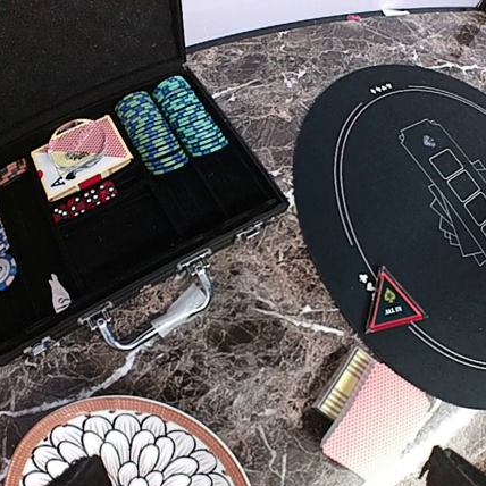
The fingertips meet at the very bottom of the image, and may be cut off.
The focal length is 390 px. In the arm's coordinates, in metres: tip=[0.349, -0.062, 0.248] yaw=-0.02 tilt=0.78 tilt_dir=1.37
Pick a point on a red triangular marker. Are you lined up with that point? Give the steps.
Red triangular marker: pixel (395, 309)
Going straight down, the gripper lands at: (217, 431)
Offset right in the picture ≈ 0.171 m
Offset up in the picture ≈ 0.108 m
Picture right, in the arm's axes = (cos(yaw), sin(yaw)) = (cos(-0.02), sin(-0.02)) = (1.000, -0.020)
Picture up, in the arm's axes = (-sin(yaw), cos(yaw)) = (0.020, 1.000)
Move = offset right × picture right + offset up × picture up = 0.171 × (1.000, -0.020) + 0.108 × (0.020, 1.000) = (0.173, 0.105) m
Target = tip + move = (0.349, -0.062) + (0.173, 0.105) = (0.522, 0.043) m
Distance to move = √(0.173² + 0.105²) = 0.202 m
Lined up (within 0.02 m)? 0.202 ≥ 0.02, so no
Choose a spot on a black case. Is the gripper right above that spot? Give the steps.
Black case: pixel (1, 73)
Going straight down, the gripper lands at: (217, 431)
Offset right in the picture ≈ -0.220 m
Offset up in the picture ≈ 0.291 m
Picture right, in the arm's axes = (cos(yaw), sin(yaw)) = (cos(-0.02), sin(-0.02)) = (1.000, -0.020)
Picture up, in the arm's axes = (-sin(yaw), cos(yaw)) = (0.020, 1.000)
Move = offset right × picture right + offset up × picture up = -0.220 × (1.000, -0.020) + 0.291 × (0.020, 1.000) = (-0.214, 0.295) m
Target = tip + move = (0.349, -0.062) + (-0.214, 0.295) = (0.135, 0.233) m
Distance to move = √((-0.214)² + 0.295²) = 0.364 m
Lined up (within 0.02 m)? 0.364 ≥ 0.02, so no
